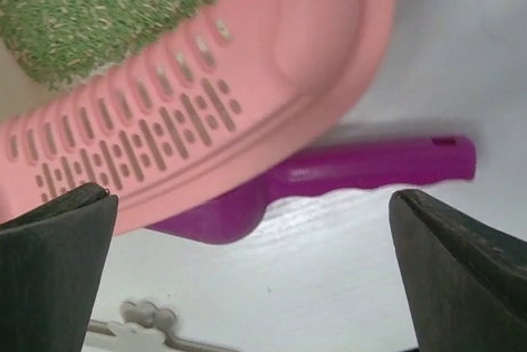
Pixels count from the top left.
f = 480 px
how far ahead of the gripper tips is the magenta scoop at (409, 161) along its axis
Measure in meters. Estimated 0.074 meters.
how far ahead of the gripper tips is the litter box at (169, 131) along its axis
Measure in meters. Estimated 0.058 meters.
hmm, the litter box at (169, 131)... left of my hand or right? Left, I think.
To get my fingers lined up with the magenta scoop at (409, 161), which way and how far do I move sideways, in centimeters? About 8.3 centimeters to the right.
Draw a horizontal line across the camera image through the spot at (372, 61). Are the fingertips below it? Yes.
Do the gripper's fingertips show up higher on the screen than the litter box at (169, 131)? No.
